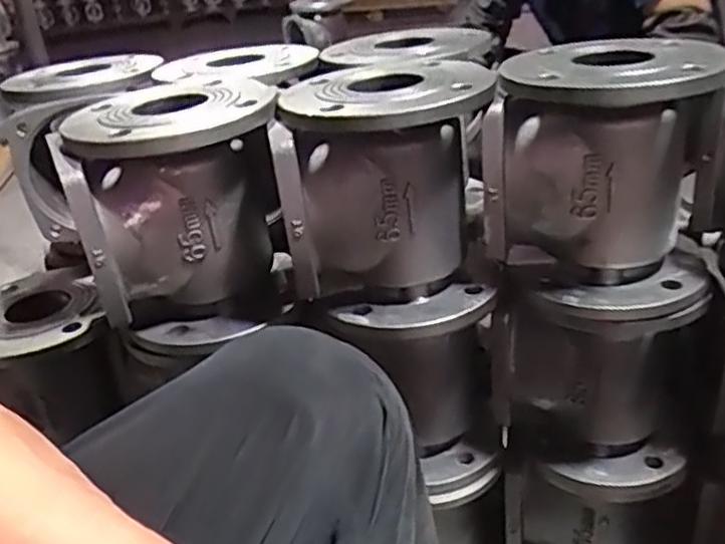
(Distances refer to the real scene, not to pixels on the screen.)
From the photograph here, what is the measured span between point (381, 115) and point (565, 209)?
8.06 inches

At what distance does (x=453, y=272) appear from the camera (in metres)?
0.639

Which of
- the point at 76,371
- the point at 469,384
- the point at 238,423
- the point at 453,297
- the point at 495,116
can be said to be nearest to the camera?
the point at 238,423

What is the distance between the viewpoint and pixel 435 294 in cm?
64.7

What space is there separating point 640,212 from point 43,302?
0.642 meters

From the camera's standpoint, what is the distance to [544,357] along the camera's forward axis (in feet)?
2.267

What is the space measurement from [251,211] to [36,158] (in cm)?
30.8

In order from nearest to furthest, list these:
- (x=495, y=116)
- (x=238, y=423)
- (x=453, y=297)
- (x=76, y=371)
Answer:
(x=238, y=423) → (x=495, y=116) → (x=453, y=297) → (x=76, y=371)

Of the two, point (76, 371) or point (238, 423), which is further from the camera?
point (76, 371)

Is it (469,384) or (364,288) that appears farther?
(469,384)

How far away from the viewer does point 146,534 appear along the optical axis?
32.4cm

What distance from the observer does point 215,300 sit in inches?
25.57

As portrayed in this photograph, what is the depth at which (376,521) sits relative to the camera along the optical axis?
1.333 feet

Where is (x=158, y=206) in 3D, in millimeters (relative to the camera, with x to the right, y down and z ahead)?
(-168, -54, 570)

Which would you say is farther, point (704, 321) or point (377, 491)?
point (704, 321)

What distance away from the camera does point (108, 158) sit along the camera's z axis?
0.560 metres

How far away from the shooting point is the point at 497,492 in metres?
0.812

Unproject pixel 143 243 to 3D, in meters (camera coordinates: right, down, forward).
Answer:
(-0.183, -0.024, 0.575)

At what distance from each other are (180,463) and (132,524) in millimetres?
57

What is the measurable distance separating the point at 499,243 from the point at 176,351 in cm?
31.7

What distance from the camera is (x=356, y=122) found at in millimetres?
553

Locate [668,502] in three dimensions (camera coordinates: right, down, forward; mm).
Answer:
(350, 264, 791)

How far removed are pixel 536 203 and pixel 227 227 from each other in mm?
278
